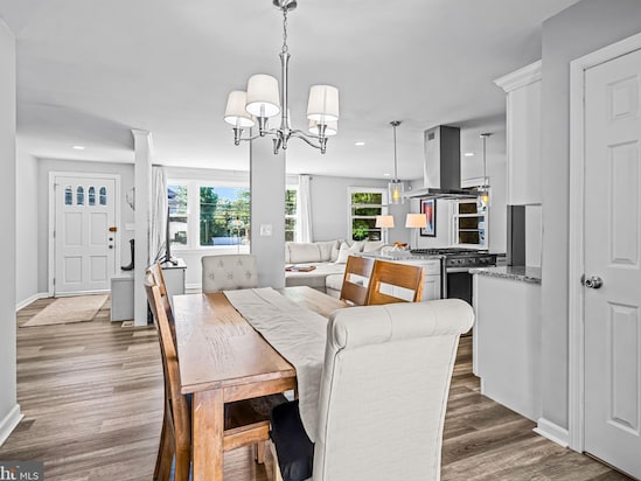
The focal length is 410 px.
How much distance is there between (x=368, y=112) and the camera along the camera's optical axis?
13.6ft

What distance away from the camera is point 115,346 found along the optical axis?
4208 millimetres

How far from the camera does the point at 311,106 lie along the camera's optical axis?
2165 millimetres

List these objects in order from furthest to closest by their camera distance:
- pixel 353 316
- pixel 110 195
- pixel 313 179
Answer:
pixel 313 179 > pixel 110 195 > pixel 353 316

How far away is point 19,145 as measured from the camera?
588cm

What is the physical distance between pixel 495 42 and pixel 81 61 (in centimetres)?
288

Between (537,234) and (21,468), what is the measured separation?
11.3ft

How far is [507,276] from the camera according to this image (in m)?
2.61

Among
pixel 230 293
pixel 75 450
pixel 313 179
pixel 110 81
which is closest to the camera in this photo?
pixel 75 450

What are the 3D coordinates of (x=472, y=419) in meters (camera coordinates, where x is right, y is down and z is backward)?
(0.94, 1.11, -2.48)

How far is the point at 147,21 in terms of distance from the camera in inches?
93.2

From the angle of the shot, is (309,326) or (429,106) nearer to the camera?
(309,326)

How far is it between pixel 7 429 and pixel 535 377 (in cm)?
312

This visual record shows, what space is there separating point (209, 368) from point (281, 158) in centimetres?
323

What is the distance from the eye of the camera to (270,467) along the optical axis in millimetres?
1995

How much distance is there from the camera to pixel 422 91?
11.5 feet

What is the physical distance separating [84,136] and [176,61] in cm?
313

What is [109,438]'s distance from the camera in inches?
91.9

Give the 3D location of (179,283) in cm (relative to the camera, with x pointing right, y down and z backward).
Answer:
(-181, 55, -532)

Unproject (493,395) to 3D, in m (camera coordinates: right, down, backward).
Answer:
(1.20, 1.07, -2.78)

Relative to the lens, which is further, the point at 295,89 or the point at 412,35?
the point at 295,89

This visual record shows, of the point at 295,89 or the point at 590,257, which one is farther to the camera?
the point at 295,89

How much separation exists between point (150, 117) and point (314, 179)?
4.82 m
